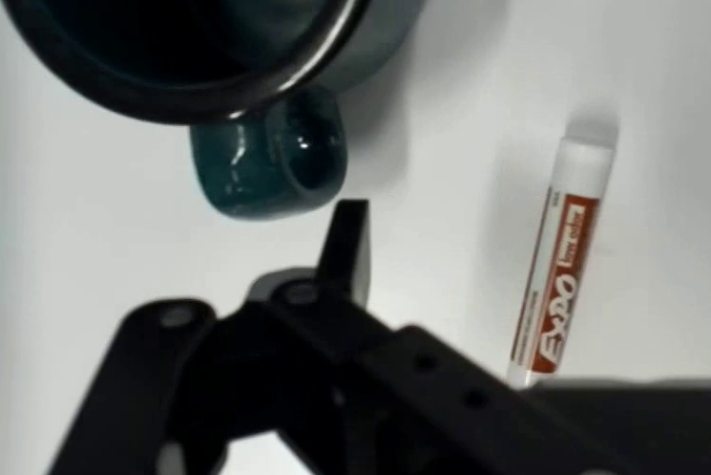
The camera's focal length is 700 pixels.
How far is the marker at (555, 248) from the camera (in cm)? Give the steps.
Physical size ≈ 1.8 cm
Endpoints: (537, 244), (587, 256)
Apparent size = sqrt((587 - 537)^2 + (256 - 244)^2) = 51 px
Depth = focal length * physical size / apparent size = 700 * 1.8 / 51 = 24.7 cm
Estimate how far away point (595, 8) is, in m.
0.245
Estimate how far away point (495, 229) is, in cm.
25.8
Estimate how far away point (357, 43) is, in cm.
21.5
